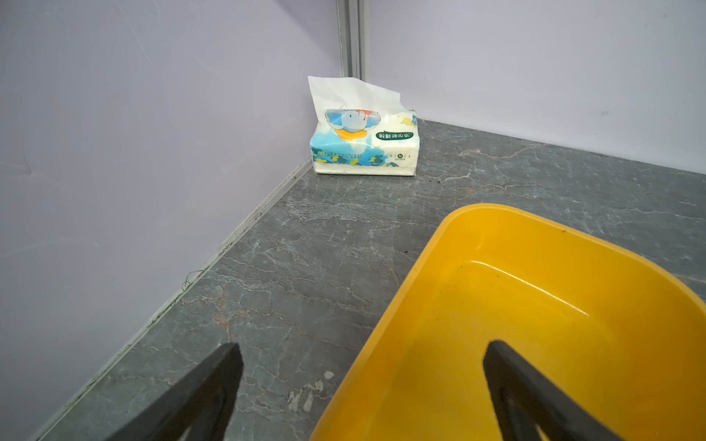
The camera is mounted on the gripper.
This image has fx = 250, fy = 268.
Prompt: hmm, the orange-yellow tray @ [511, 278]... left of my hand or right?
Response: Right.

Prompt: hmm, the tissue pack... left of my hand or right?
Response: Right.

Prompt: What is the forward (approach-axis) distance from the jaw tips to the orange-yellow tray?
Response: 118 millimeters.

Prompt: Gripper-frame vertical error to the tissue pack?
Response: Up by 33 millimeters.

